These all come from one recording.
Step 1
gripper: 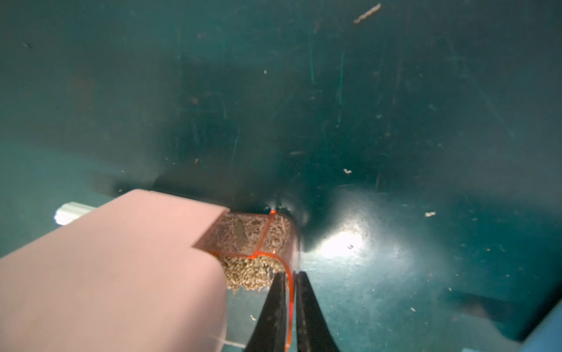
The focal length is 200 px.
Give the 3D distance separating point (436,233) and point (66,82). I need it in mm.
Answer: 190 mm.
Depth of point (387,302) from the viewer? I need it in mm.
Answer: 108 mm.
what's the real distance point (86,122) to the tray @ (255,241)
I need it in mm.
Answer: 107 mm.
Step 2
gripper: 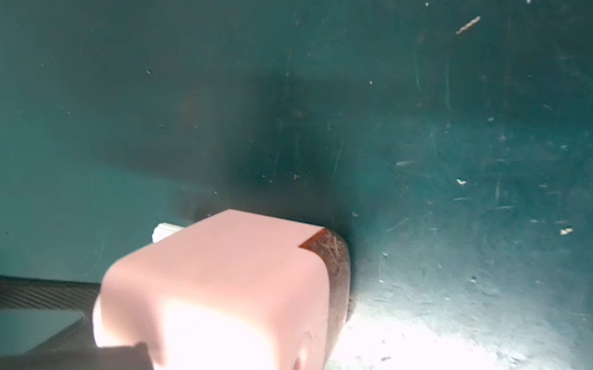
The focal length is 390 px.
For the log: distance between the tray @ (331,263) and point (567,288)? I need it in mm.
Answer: 91 mm.
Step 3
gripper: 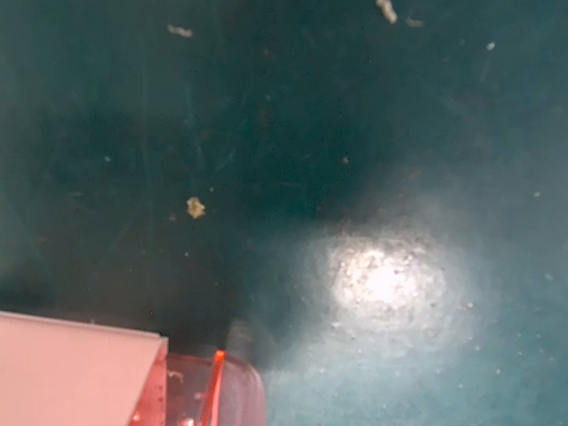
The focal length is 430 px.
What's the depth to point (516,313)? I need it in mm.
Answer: 103 mm.
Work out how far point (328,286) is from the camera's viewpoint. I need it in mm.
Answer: 100 mm.
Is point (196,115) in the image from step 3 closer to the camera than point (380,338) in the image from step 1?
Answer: Yes.
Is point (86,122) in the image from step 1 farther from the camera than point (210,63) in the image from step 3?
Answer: Yes.
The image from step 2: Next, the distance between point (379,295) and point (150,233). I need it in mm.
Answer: 134 mm.
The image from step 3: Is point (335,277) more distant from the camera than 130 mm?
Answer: No.
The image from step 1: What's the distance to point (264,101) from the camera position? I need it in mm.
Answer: 84 mm.
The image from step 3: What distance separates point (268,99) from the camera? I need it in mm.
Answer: 84 mm.
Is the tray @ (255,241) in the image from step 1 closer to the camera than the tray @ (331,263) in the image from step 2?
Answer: Yes.
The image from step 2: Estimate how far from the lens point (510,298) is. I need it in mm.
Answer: 153 mm.
